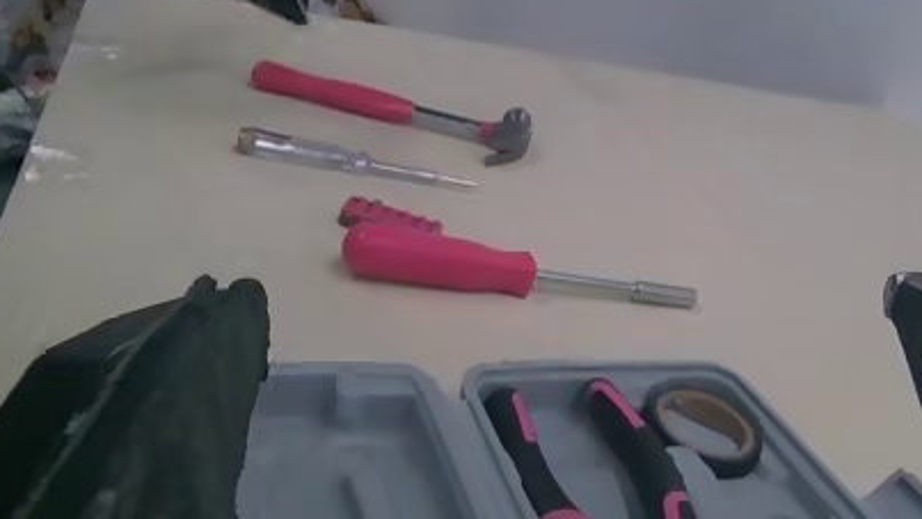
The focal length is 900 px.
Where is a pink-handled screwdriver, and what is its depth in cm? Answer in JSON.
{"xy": [380, 252], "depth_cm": 38.1}
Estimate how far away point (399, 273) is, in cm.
38.4
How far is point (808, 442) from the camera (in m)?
0.350
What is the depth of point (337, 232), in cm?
41.4
